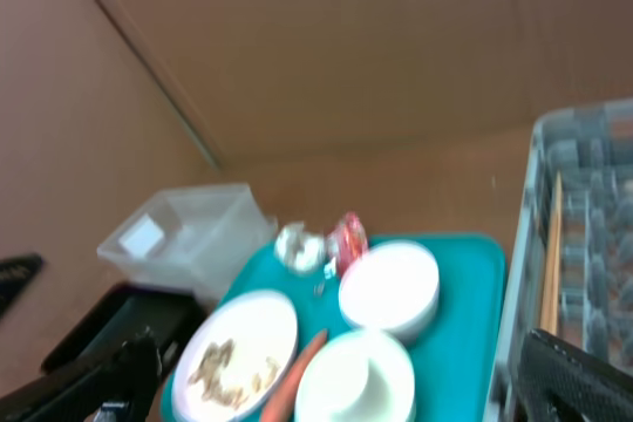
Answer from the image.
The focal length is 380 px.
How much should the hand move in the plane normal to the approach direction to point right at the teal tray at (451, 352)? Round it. 12 cm to the right / 23 cm down
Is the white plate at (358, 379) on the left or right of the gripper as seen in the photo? Right
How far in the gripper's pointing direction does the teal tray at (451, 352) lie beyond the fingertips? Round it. 23 cm
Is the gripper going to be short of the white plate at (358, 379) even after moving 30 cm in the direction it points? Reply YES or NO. NO
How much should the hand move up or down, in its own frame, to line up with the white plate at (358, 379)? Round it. 19 cm down
